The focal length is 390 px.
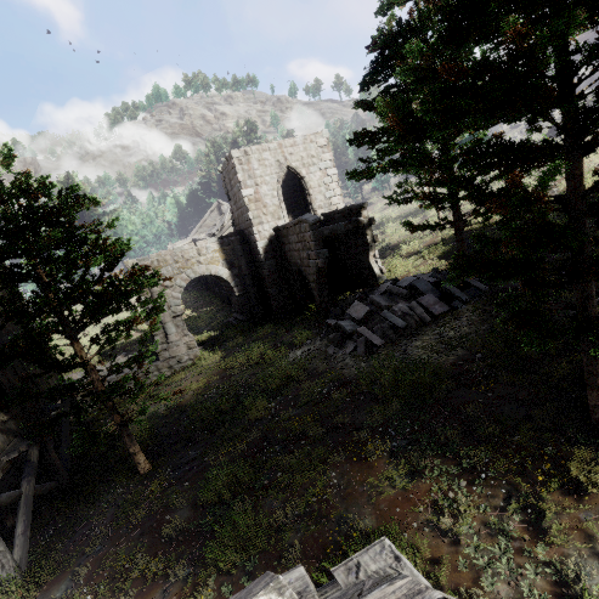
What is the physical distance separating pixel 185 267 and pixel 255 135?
3846 centimetres

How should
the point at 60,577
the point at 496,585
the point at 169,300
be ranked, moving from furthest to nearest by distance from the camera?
the point at 169,300
the point at 60,577
the point at 496,585

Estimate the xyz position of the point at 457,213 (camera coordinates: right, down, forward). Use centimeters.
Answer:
(595, -321, 1487)

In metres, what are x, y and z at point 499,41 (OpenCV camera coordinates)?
(3.36, -4.28, 6.80)

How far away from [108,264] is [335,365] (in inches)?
315

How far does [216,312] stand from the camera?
3244cm

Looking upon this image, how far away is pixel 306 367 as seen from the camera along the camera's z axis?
571 inches

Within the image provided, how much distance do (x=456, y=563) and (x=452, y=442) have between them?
7.75 feet

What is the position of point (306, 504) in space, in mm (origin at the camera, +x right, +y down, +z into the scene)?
(147, 4117, 7513)

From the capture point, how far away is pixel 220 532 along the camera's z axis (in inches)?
284

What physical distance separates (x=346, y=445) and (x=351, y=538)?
2390 millimetres

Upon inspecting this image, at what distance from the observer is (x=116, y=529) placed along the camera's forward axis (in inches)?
380

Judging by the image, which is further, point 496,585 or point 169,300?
point 169,300

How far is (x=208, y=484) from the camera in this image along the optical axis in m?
9.38

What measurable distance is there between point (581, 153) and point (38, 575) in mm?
13858

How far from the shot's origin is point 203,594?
6470 mm

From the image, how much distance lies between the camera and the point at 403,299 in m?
14.9

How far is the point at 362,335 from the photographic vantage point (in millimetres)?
13727

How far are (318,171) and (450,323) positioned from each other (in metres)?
14.4

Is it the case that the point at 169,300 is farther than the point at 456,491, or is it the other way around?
the point at 169,300

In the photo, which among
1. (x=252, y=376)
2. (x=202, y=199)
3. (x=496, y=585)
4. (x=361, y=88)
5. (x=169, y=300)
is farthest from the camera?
(x=202, y=199)

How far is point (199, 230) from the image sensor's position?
1804 inches

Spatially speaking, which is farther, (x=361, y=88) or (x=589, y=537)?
(x=361, y=88)
